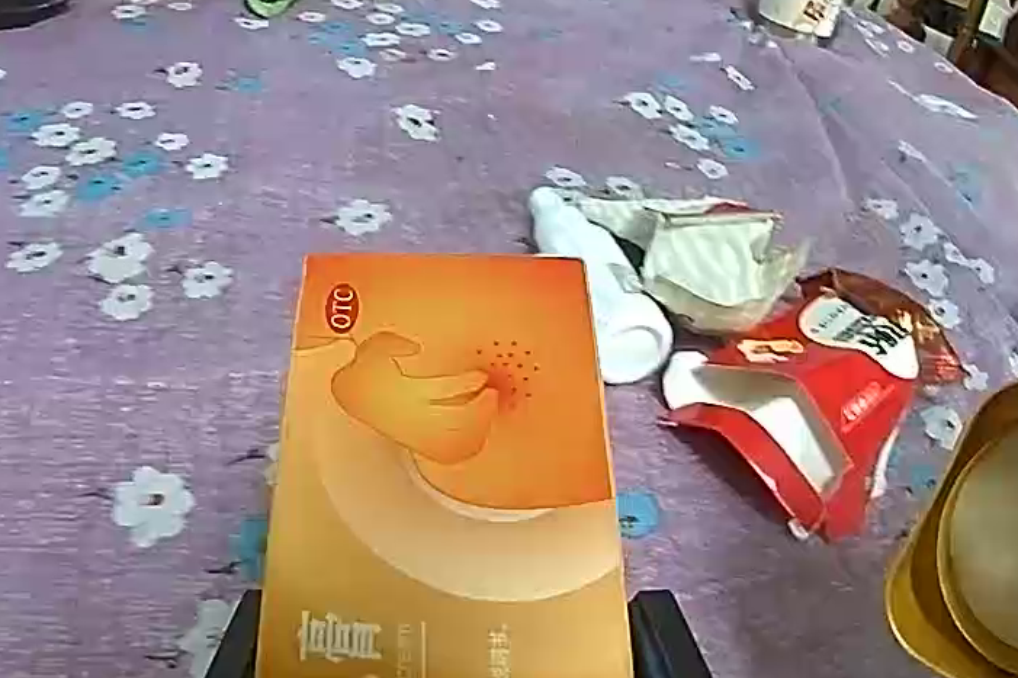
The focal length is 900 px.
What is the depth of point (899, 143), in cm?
51.6
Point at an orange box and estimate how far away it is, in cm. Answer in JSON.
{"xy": [452, 549], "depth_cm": 11.1}
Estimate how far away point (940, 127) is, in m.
0.56
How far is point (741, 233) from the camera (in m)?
0.30
